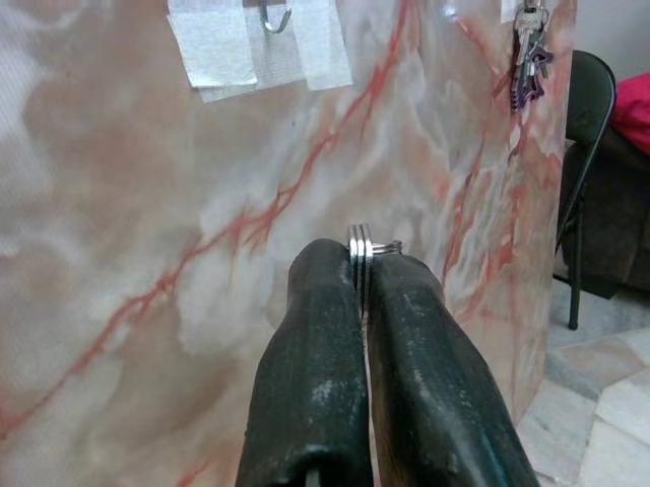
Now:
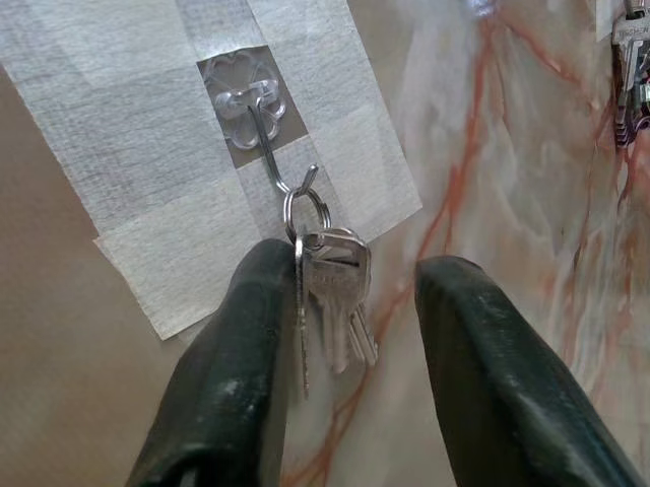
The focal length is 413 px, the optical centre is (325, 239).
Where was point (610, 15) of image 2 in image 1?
[514, 7]
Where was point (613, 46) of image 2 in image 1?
[514, 30]
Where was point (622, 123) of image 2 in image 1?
[515, 91]
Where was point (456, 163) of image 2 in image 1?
[380, 65]
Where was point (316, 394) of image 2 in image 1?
[269, 172]
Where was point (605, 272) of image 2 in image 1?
[493, 206]
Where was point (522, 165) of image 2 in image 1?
[429, 88]
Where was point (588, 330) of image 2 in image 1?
[473, 244]
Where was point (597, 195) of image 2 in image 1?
[491, 140]
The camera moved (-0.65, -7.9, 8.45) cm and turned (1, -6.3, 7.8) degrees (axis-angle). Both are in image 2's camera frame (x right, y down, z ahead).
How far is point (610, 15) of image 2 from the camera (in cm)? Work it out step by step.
Match in image 1: (514, 7)
Lens distortion: small
With the camera's turn undone = (514, 7) rotated by (-1, 6.3, -7.8) degrees = (534, -23)
Shift in x = 534 - 610 = -76 px
Pixels from centre = 534 - 325 = 209 px
Depth = (focal length · move right - pixels from centre · move ahead) / shift = (413 · (-0.65) - 209 · 8.45) / (-76) = (-268.45 - 1766.05) / (-76) = -2034.5 / (-76) = 26.8 cm
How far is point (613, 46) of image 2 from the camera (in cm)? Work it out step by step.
Match in image 1: (514, 30)
Lens distortion: small
With the camera's turn undone = (514, 30) rotated by (-1, 6.3, -7.8) degrees = (538, 0)
Shift in x = 538 - 613 = -75 px
Pixels from centre = 538 - 325 = 213 px
Depth = (focal length · move right - pixels from centre · move ahead) / shift = (413 · (-0.65) - 213 · 8.45) / (-75) = (-268.45 - 1799.85) / (-75) = -2068.3 / (-75) = 27.6 cm
